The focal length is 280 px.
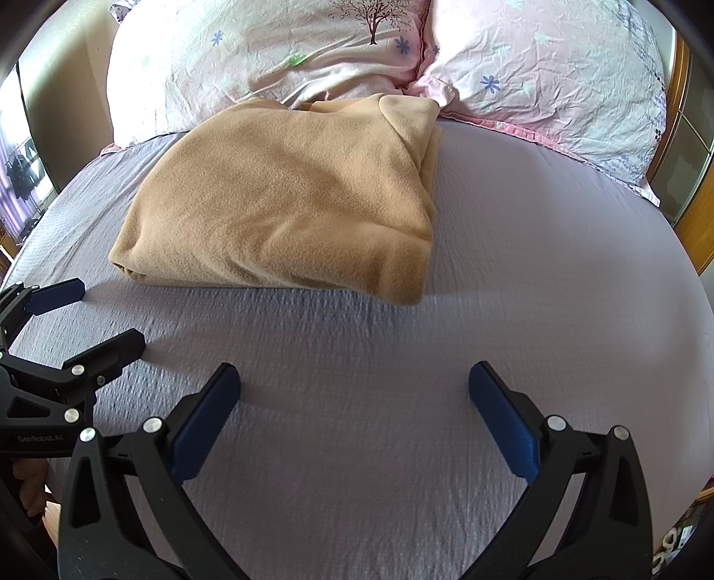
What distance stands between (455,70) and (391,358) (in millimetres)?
347

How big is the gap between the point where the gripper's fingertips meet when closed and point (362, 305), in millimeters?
30

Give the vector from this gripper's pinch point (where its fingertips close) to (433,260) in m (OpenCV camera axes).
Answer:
(0.043, -0.055, 0.022)

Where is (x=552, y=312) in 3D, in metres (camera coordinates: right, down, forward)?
(0.116, 0.012, 0.131)

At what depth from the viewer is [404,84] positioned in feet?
0.93

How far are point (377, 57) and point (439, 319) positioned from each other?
12.78 inches

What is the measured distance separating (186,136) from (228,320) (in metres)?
0.15

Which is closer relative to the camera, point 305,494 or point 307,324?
point 305,494

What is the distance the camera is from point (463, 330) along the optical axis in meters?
0.13

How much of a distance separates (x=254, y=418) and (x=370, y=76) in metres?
0.35

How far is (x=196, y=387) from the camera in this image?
0.351 ft

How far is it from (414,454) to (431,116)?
0.22m

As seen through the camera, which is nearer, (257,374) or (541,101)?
(257,374)

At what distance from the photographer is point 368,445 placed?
97 millimetres

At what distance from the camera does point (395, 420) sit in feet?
0.34

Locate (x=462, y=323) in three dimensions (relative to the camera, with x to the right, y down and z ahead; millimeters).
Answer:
(53, 15, 128)

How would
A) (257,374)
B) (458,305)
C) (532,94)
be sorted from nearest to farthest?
(257,374) → (458,305) → (532,94)

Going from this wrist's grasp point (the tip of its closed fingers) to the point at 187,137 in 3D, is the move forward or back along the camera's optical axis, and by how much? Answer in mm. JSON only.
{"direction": "forward", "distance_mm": 22}

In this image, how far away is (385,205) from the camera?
0.414ft

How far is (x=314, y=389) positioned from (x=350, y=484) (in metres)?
0.04

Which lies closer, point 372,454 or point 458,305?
point 372,454

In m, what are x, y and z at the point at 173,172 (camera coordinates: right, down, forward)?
(-0.116, -0.076, 0.134)

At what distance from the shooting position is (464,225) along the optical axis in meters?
0.17

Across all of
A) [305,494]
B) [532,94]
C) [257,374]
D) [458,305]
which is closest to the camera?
[305,494]

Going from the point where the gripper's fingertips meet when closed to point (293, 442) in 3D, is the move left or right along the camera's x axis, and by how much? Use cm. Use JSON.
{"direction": "left", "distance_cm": 2.6}

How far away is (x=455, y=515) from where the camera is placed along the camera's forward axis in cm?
7.7

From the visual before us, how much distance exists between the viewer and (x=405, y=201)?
12.4 cm
